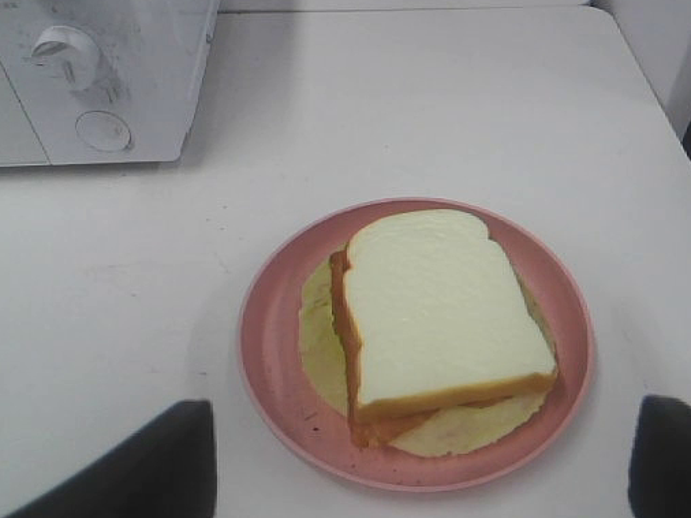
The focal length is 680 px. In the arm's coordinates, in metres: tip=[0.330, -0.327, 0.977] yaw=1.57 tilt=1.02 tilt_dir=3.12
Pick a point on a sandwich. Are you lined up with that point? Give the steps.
Sandwich: pixel (439, 317)
Spot straight below the gripper: below the image
Error right in the image ≈ 0.019 m
Error up in the image ≈ 0.158 m
Image right, in the arm's axes = (cos(yaw), sin(yaw)) = (cos(1.57), sin(1.57)) = (0.001, 1.000)
Image up, in the arm's axes = (-sin(yaw), cos(yaw)) = (-1.000, 0.001)
Move = error right × image right + error up × image up = 0.019 × (0.001, 1.000) + 0.158 × (-1.000, 0.001) = (-0.158, 0.019) m
Target = tip + move = (0.330, -0.327) + (-0.158, 0.019) = (0.172, -0.308) m
Length of the move = √((-0.158)² + 0.019²) = 0.159 m
Lined up (within 0.02 m)? 0.159 ≥ 0.02, so no
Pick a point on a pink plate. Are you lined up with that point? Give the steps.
Pink plate: pixel (268, 365)
Spot straight below the gripper: below the image
Error right in the image ≈ -0.078 m
Error up in the image ≈ 0.150 m
Image right, in the arm's axes = (cos(yaw), sin(yaw)) = (cos(1.57), sin(1.57)) = (0.001, 1.000)
Image up, in the arm's axes = (-sin(yaw), cos(yaw)) = (-1.000, 0.001)
Move = error right × image right + error up × image up = -0.078 × (0.001, 1.000) + 0.150 × (-1.000, 0.001) = (-0.150, -0.078) m
Target = tip + move = (0.330, -0.327) + (-0.150, -0.078) = (0.180, -0.405) m
Length of the move = √((-0.150)² + (-0.078)²) = 0.169 m
Lined up (within 0.02 m)? 0.169 ≥ 0.02, so no
